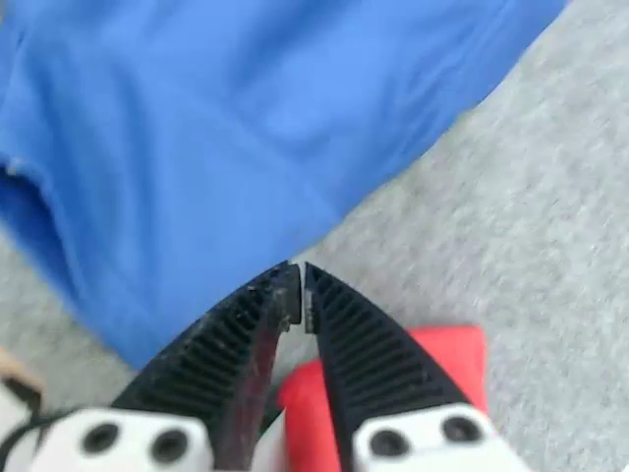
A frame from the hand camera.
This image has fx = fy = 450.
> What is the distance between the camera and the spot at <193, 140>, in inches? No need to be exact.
7 in
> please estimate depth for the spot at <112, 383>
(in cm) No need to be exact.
19 cm
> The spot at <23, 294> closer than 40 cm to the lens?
yes
